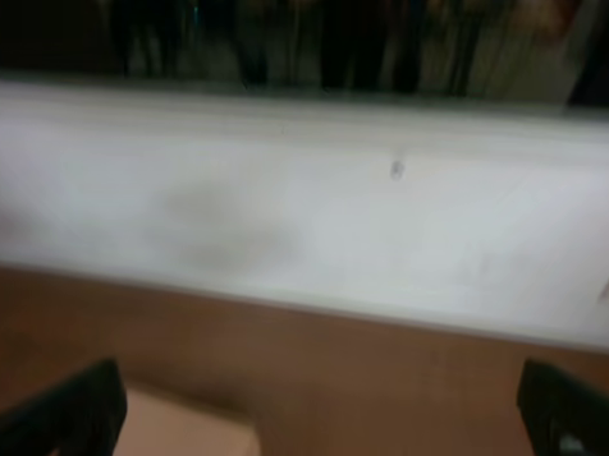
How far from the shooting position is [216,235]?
0.725m

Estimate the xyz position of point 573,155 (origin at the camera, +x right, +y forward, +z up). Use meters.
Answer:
(0.335, 0.496, 0.091)

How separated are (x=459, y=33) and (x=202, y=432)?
1.973 feet

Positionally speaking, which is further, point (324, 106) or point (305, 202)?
point (305, 202)

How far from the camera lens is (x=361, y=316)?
78.5 cm

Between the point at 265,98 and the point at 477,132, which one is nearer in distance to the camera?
the point at 477,132

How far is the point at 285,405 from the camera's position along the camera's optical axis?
2.171ft

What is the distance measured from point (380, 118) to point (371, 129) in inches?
0.74

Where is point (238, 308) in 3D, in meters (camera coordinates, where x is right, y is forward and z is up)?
(-0.126, 0.811, -0.156)

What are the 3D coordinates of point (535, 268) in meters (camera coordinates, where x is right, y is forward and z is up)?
(0.359, 0.625, -0.064)

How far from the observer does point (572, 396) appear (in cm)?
7.3

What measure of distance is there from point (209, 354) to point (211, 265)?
0.160 meters

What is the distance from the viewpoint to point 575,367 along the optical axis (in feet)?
2.242

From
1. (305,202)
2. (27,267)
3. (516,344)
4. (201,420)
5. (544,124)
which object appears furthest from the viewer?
(27,267)

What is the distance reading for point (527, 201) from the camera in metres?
0.551

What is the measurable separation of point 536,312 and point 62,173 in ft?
2.724

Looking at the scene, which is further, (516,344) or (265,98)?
(516,344)

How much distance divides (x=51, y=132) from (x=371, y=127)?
0.489m

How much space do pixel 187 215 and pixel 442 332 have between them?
497 mm

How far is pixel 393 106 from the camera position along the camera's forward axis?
546 mm

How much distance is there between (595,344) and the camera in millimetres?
707

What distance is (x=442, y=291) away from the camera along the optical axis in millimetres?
701

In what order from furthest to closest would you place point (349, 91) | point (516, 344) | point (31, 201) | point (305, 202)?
point (31, 201) > point (516, 344) > point (305, 202) > point (349, 91)
